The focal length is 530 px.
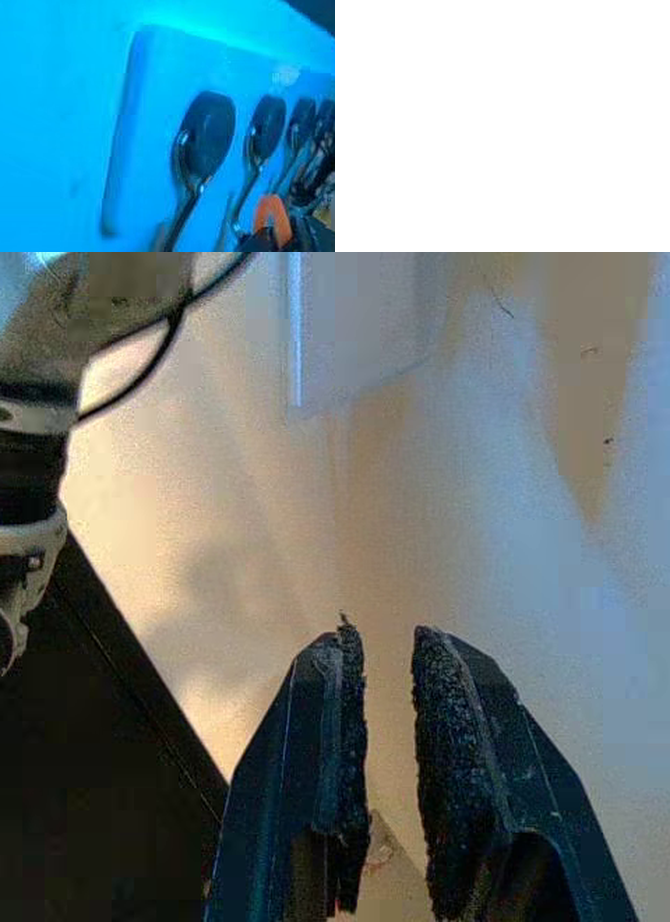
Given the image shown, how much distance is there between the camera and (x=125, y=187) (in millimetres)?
94

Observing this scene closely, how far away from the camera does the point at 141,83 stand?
9.0 centimetres

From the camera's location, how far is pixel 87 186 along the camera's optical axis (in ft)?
0.288

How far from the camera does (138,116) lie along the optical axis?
0.091 metres

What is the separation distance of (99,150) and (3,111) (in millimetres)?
22

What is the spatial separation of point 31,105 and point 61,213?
0.064 ft

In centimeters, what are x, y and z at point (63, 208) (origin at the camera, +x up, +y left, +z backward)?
(-1.3, 1.6, -8.4)

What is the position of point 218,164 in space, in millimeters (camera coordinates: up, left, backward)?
(-9, -11, -114)

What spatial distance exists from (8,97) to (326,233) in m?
0.058

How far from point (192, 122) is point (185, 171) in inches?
0.41

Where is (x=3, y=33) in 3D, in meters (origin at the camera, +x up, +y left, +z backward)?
(0.011, 0.019, -0.067)

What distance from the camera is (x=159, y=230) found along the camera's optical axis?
110mm

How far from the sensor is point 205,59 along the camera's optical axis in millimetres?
106

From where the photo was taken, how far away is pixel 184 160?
0.106 metres

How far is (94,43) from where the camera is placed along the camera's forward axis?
0.263 ft

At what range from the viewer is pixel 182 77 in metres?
0.100
